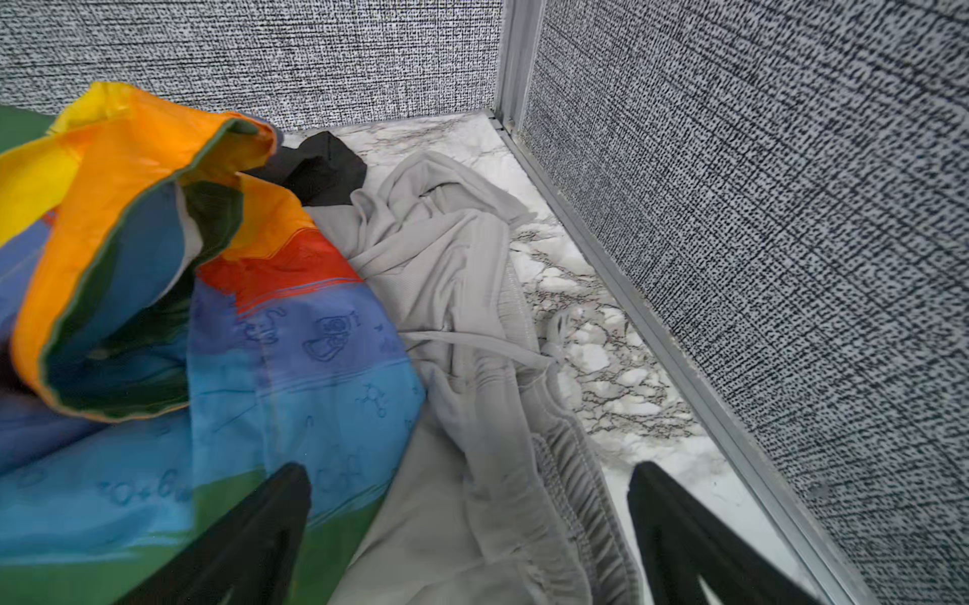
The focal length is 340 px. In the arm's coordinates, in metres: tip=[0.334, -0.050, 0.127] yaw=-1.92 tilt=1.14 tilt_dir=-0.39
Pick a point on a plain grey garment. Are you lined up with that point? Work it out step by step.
Plain grey garment: at (496, 526)
Spot straight below the gripper: (452, 529)
Gap right in the image ≈ 0.022 m
Gap up in the image ≈ 0.001 m
Image right, in the arm's axes = (cos(yaw), sin(yaw)) = (cos(-1.92), sin(-1.92)) = (-0.342, -0.940)
Image up, in the arm's axes = (-sin(yaw), cos(yaw)) = (0.940, -0.342)
Move = gap right · image right + gap up · image up = 0.022 · (-0.342, -0.940) + 0.001 · (0.940, -0.342) = (-0.007, -0.021) m
Target = tip + move = (0.334, -0.050) + (-0.007, -0.021) = (0.327, -0.071) m
Length of the move = √((-0.007)² + (-0.021)²) = 0.022 m
Lined up (within 0.02 m)? 0.022 ≥ 0.02, so no
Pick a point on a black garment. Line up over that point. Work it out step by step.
Black garment: at (321, 171)
Spot straight below the gripper: (452, 529)
Gap right in the image ≈ -0.127 m
Gap up in the image ≈ 0.258 m
Image right, in the arm's axes = (cos(yaw), sin(yaw)) = (cos(-1.92), sin(-1.92)) = (-0.342, -0.940)
Image up, in the arm's axes = (-sin(yaw), cos(yaw)) = (0.940, -0.342)
Move = gap right · image right + gap up · image up = -0.127 · (-0.342, -0.940) + 0.258 · (0.940, -0.342) = (0.286, 0.031) m
Target = tip + move = (0.334, -0.050) + (0.286, 0.031) = (0.620, -0.019) m
Length of the move = √(0.286² + 0.031²) = 0.288 m
Lined up to begin with (within 0.02 m)? 0.288 ≥ 0.02, so no
